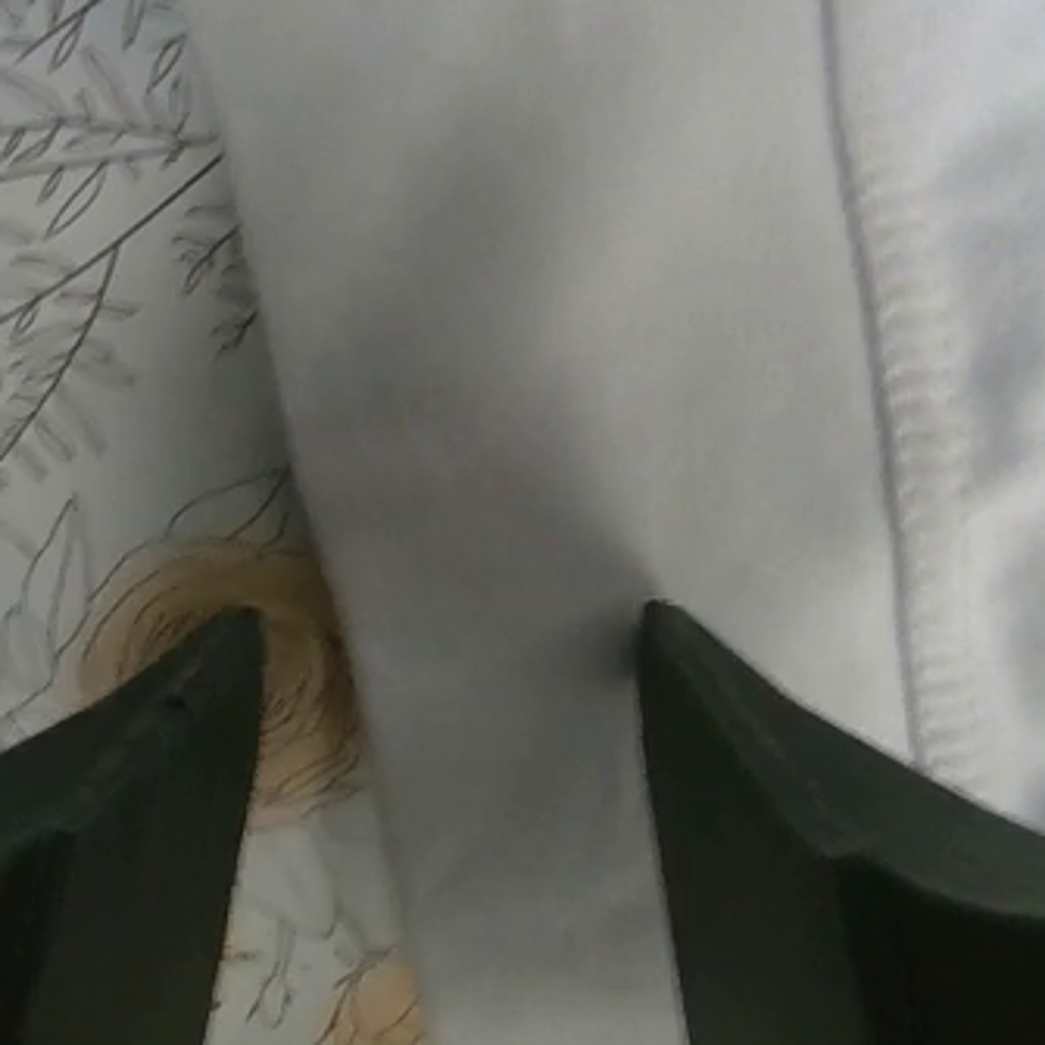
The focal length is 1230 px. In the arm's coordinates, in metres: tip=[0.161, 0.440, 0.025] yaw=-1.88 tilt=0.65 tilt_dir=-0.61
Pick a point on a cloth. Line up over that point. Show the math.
Cloth: pixel (843, 188)
Going straight down, the gripper lands at: (448, 632)
Gap right in the picture ≈ 0.043 m
Gap up in the picture ≈ 0.054 m
Picture right, in the arm's axes = (cos(yaw), sin(yaw)) = (cos(-1.88), sin(-1.88)) = (-0.304, -0.953)
Picture up, in the arm's axes = (-sin(yaw), cos(yaw)) = (0.953, -0.304)
Move = gap right · picture right + gap up · picture up = 0.043 · (-0.304, -0.953) + 0.054 · (0.953, -0.304) = (0.038, -0.057) m
Goal = tip + move = (0.161, 0.440) + (0.038, -0.057) = (0.199, 0.383) m
Length of the move = √(0.038² + (-0.057)²) = 0.069 m
Lined up to begin with (within 0.02 m)? 0.069 ≥ 0.02, so no
